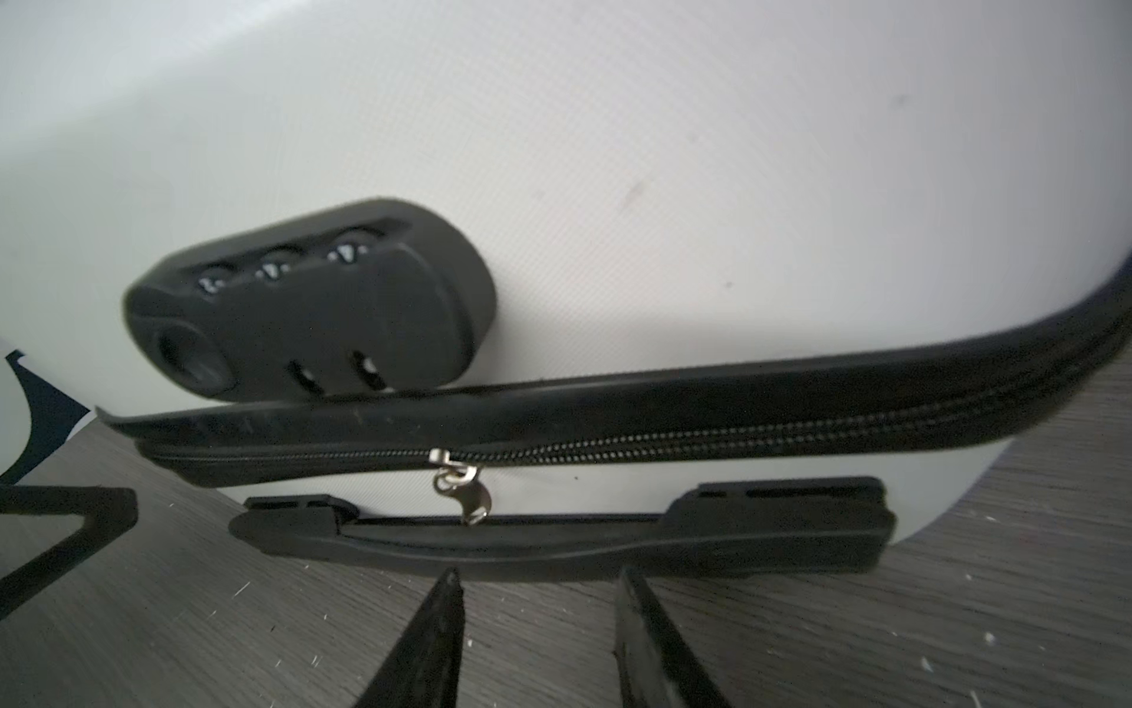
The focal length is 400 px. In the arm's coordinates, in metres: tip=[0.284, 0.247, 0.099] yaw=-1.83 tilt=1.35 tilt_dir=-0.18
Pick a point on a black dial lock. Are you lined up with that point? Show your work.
Black dial lock: at (344, 301)
Where the gripper would land if lowered vertically: (616, 680)
Gap right in the image ≈ -0.013 m
Gap up in the image ≈ 0.022 m
Image right, in the arm's axes = (cos(yaw), sin(yaw)) = (cos(-1.83), sin(-1.83)) = (-0.256, -0.967)
Image up, in the arm's axes = (-sin(yaw), cos(yaw)) = (0.967, -0.256)
Move = gap right × image right + gap up × image up = -0.013 × (-0.256, -0.967) + 0.022 × (0.967, -0.256) = (0.025, 0.007) m
New position = tip + move = (0.284, 0.247) + (0.025, 0.007) = (0.309, 0.254) m
Distance to move = √(0.025² + 0.007²) = 0.026 m
Lined up (within 0.02 m)? 0.026 ≥ 0.02, so no
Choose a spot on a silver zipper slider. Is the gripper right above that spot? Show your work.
Silver zipper slider: at (457, 485)
Where the gripper would land if lowered vertically: (616, 680)
Gap right in the image ≈ -0.025 m
Gap up in the image ≈ 0.029 m
Image right, in the arm's axes = (cos(yaw), sin(yaw)) = (cos(-1.83), sin(-1.83)) = (-0.256, -0.967)
Image up, in the arm's axes = (-sin(yaw), cos(yaw)) = (0.967, -0.256)
Move = gap right × image right + gap up × image up = -0.025 × (-0.256, -0.967) + 0.029 × (0.967, -0.256) = (0.034, 0.017) m
New position = tip + move = (0.284, 0.247) + (0.034, 0.017) = (0.318, 0.264) m
Distance to move = √(0.034² + 0.017²) = 0.038 m
Lined up (within 0.02 m)? 0.038 ≥ 0.02, so no
